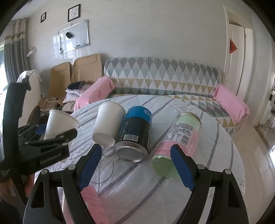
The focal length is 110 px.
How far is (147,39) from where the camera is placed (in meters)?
1.08

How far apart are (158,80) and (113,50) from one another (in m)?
0.73

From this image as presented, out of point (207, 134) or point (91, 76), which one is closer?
point (207, 134)

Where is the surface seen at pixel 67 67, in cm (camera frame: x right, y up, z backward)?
(-107.6, 79.5, -128.8)

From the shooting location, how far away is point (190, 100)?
43.75 inches

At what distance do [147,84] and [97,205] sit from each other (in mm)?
1255

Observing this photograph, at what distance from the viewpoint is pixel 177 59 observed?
3.778 feet

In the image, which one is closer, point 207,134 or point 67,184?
point 67,184

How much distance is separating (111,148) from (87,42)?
1584 millimetres

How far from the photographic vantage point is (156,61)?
115.5cm

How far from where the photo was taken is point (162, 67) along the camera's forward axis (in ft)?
3.75

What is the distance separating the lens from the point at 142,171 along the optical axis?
0.591 ft

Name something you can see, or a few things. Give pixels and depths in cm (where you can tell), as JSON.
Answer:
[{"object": "green-and-pink jar", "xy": [177, 142]}, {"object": "blue-and-black can", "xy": [136, 134], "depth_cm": 18.0}, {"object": "round table", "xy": [215, 137], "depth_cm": 22.3}, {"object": "sofa", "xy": [161, 77], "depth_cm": 117.8}]

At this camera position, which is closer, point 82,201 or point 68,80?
point 82,201

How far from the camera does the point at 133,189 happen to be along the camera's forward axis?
15.2 cm

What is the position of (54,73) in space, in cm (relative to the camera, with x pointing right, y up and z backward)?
(-137.8, 75.4, -130.2)

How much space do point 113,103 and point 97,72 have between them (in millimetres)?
1275

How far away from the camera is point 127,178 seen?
170 millimetres
